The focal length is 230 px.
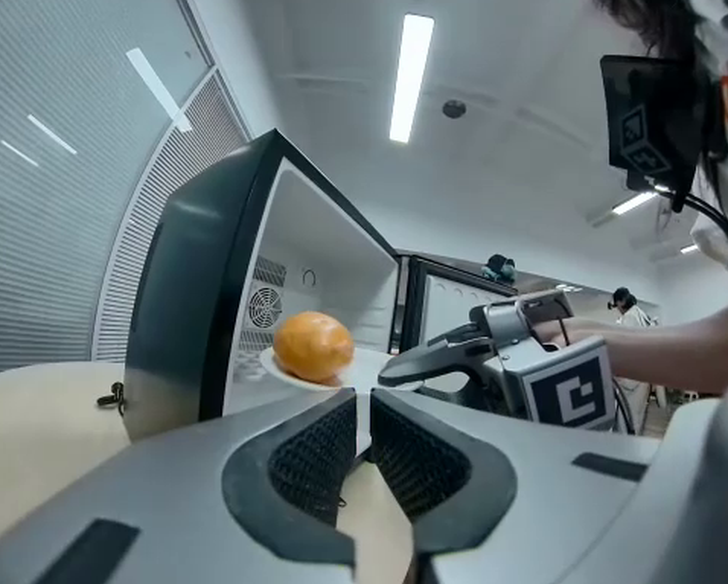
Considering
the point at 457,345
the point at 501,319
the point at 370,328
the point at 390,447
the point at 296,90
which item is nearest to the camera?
the point at 390,447

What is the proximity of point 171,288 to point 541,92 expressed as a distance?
3368 mm

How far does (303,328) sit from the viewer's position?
20.9cm

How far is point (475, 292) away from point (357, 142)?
302.9 cm

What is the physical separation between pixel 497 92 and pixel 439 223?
1758 mm

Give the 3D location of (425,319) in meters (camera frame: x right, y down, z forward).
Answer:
(0.136, 0.062, 0.502)

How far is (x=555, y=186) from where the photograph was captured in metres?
2.80

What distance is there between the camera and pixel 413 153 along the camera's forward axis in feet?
9.44

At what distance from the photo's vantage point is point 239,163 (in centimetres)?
20.1

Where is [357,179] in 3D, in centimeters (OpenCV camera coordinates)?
(-9.4, -157.2, 297.6)

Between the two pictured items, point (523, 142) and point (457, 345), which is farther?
point (523, 142)

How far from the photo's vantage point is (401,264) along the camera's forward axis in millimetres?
519

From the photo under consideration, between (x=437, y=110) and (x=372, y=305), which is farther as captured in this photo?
(x=437, y=110)

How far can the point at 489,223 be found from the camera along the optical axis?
295.3 cm

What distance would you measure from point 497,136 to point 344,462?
3.48 meters

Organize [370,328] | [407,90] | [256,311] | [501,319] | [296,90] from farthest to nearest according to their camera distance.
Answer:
[296,90]
[407,90]
[370,328]
[256,311]
[501,319]

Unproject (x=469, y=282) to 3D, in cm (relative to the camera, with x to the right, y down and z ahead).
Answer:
(27.3, -2.1, 56.5)

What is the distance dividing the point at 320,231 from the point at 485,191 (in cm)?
353.4

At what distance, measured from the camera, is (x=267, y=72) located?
56.81 inches

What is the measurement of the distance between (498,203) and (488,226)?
462 millimetres

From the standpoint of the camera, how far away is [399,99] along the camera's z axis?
149.3 cm

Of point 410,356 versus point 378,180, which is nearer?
point 410,356

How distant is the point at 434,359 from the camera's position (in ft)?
0.63
